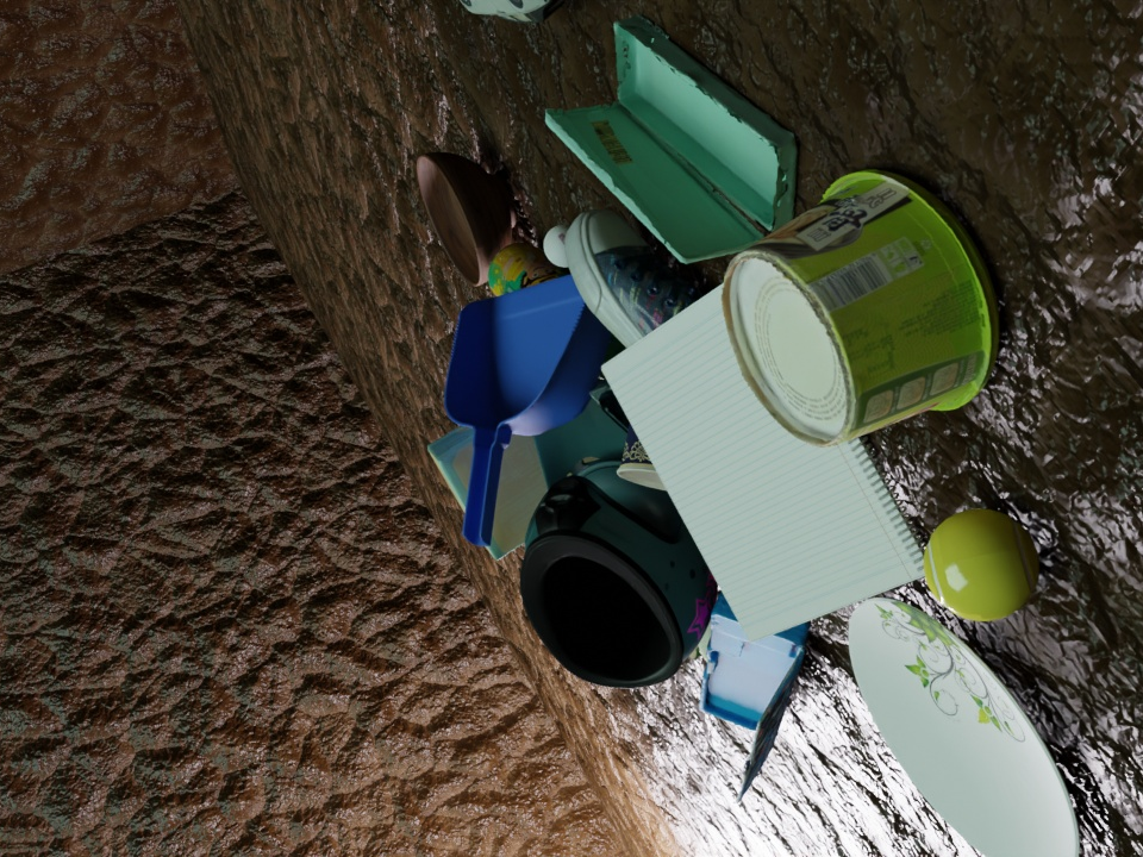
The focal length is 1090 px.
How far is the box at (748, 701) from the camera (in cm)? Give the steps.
Edge pixels: (797, 625), (740, 799)
Actual span ≈ 17.9 cm
Apparent span = √((797 - 740)² + (799 - 625)²) = 183 px
Distance = focal length · actual span / apparent span = 1090 · 17.9 / 183 = 106.6 cm
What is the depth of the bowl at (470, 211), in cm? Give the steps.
Edge pixels: (421, 155), (481, 285)
Actual span ≈ 15.5 cm
Apparent span = √((481 - 421)² + (285 - 155)²) = 143 px
Distance = focal length · actual span / apparent span = 1090 · 15.5 / 143 = 118.1 cm
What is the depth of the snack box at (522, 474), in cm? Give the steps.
Edge pixels: (444, 480), (601, 388)
Actual span ≈ 18.8 cm
Apparent span = √((601 - 444)² + (480 - 388)²) = 182 px
Distance = focal length · actual span / apparent span = 1090 · 18.8 / 182 = 112.6 cm
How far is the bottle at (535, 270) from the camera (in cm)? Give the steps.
Edge pixels: (488, 267), (623, 346)
Actual span ≈ 15.6 cm
Apparent span = √((623 - 488)² + (346 - 267)²) = 156 px
Distance = focal length · actual span / apparent span = 1090 · 15.6 / 156 = 109.0 cm
